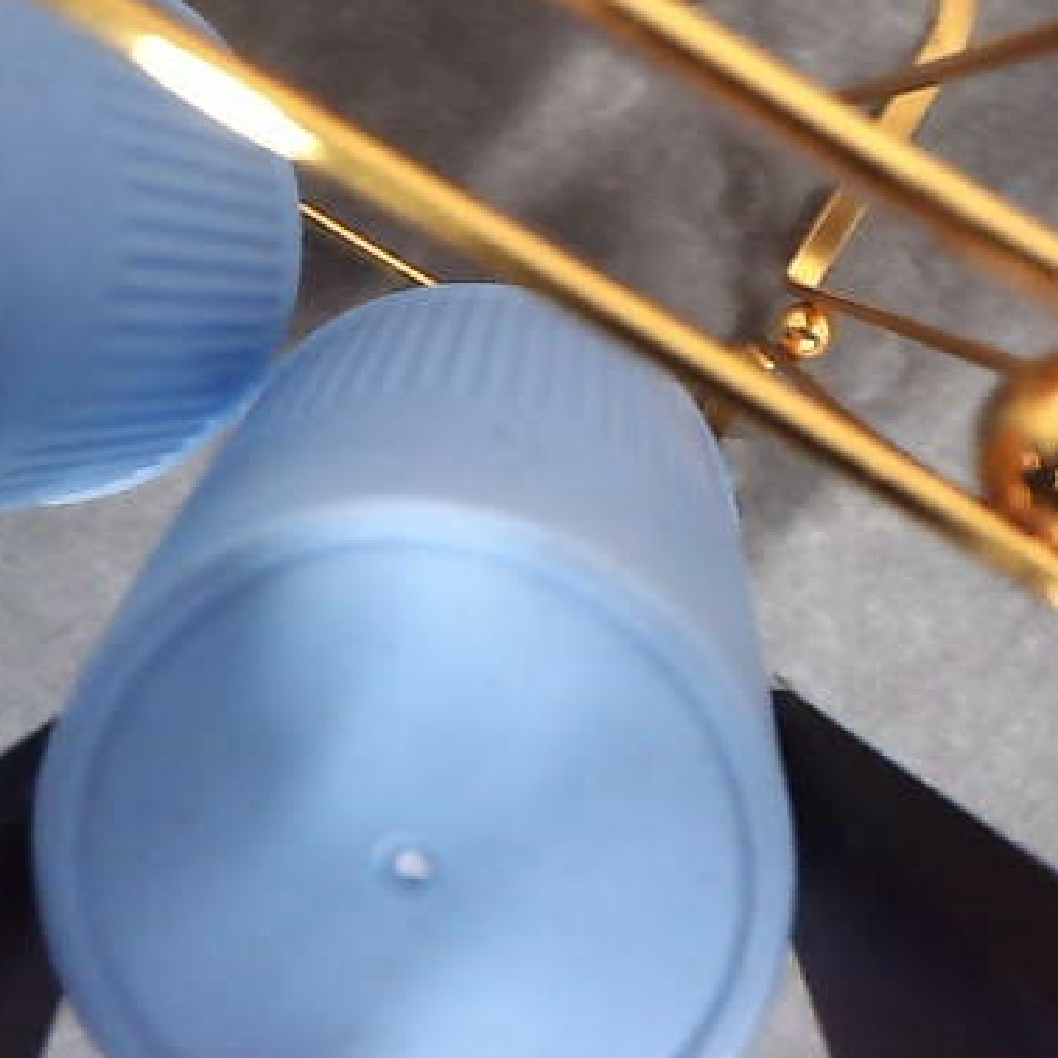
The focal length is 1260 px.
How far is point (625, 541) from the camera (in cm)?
9.1
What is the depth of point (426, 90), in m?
0.220
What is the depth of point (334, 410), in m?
0.108
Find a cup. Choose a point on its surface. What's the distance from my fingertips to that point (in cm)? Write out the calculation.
Where the fingertips would meet: pixel (438, 741), depth ≈ 12.3 cm
Cup: pixel (421, 821), depth ≈ 9.1 cm
Forward = object depth - fingertip depth = 9.1 - 12.3 = -3.2 cm
Right of the fingertips ≈ -0.1 cm
Down from the fingertips ≈ -0.2 cm
Distance = sqrt(forward^2 + right^2 + down^2) = sqrt((-3.2)^2 + (-0.1)^2 + (-0.2)^2) = 3.2 cm
